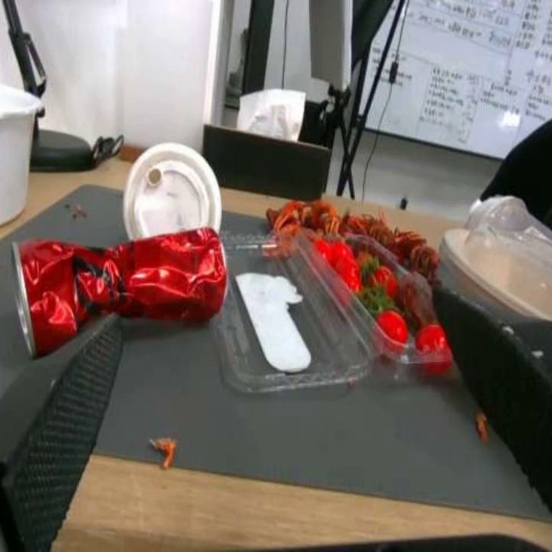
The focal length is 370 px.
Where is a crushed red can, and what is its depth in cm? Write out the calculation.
Location: (169, 277)
Edge pixels: (17, 300), (225, 271)
Span in the image = sqrt((225 - 17)^2 + (300 - 271)^2) = 210 px
Real span ≈ 12.8 cm
Distance = focal length * real span / span in the image = 370 * 12.8 / 210 = 22.6 cm
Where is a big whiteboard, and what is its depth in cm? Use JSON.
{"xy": [491, 67], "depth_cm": 233.1}
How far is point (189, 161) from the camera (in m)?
0.330
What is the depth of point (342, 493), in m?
0.183
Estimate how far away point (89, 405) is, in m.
0.097
